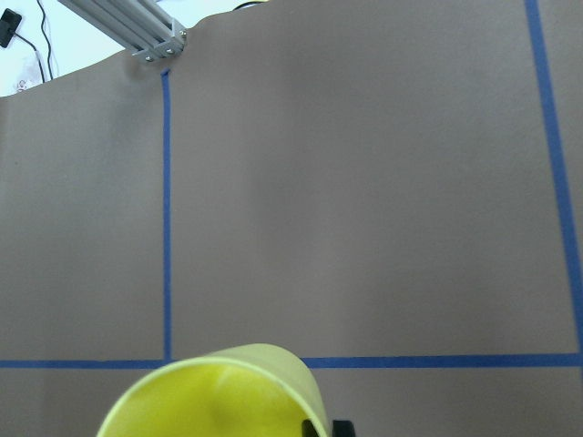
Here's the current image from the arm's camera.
Question: Camera-to-point (x=167, y=411) range?
Answer: 16.9 cm

Question: How far from the camera would you say point (x=43, y=128) is?
Answer: 60.4 cm

Question: Does point (x=578, y=193) appear deeper in the image than point (x=362, y=103)? Write 1 for yes and 0 for no.
Answer: 0

Question: camera distance: point (x=30, y=20) less than point (x=56, y=288)? Write 1 for yes and 0 for no.
Answer: 0

